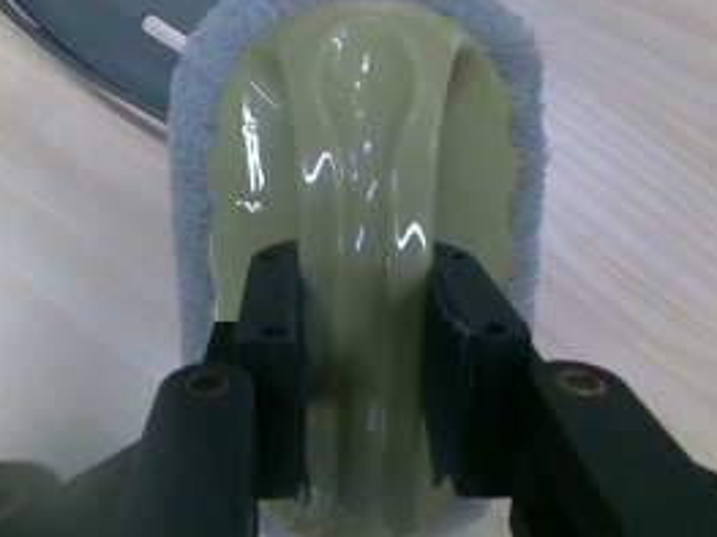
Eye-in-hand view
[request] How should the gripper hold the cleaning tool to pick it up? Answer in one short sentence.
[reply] Close the fingers firmly on both sides of the raised ridge that runs along its middle, as the plastic is smooth and may slip.
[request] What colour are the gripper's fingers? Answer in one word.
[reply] Black
[request] distance between the scrubber located at <355, 159> and the spot at pixel <159, 96>?
[reply] ~18.3 centimeters
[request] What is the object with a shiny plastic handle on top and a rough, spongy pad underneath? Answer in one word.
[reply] Scrubber
[request] Checking: how far is the scrubber located at <355, 159> from my camera right now?
[reply] ~8.9 centimeters
